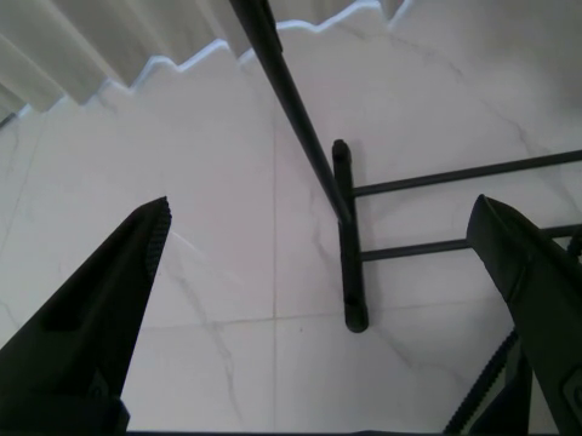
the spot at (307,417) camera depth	0.676 m
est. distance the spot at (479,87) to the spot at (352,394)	0.679 m
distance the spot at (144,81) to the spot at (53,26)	0.257 m
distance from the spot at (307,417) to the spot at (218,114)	0.744 m
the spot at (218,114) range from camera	1.034 m
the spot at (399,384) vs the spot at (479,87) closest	the spot at (399,384)
